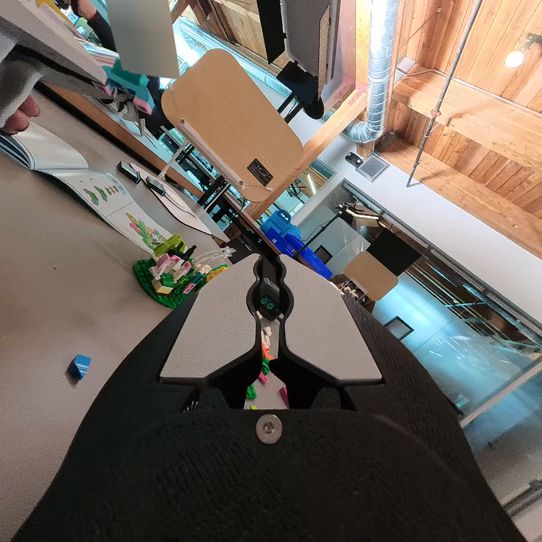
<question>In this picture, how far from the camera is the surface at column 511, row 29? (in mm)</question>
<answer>It's about 1912 mm away.</answer>
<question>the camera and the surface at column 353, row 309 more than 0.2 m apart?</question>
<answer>No.</answer>
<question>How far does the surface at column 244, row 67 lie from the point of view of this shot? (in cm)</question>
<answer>Estimated at 444.9 cm.</answer>
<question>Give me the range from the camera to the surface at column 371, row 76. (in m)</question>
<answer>It's roughly 2.296 m from the lens.</answer>
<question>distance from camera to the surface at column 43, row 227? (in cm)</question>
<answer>Somewhere near 20.1 cm.</answer>
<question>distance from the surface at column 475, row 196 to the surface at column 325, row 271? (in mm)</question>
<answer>It comes to 2926 mm.</answer>
